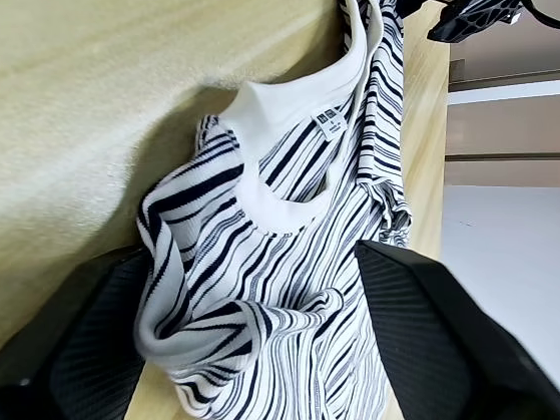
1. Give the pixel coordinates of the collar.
(299, 121)
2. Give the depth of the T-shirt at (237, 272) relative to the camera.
10.3cm
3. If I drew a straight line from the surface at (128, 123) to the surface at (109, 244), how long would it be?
3.3cm
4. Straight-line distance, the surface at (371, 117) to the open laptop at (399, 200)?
not in the image
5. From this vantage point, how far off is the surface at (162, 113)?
8.9cm
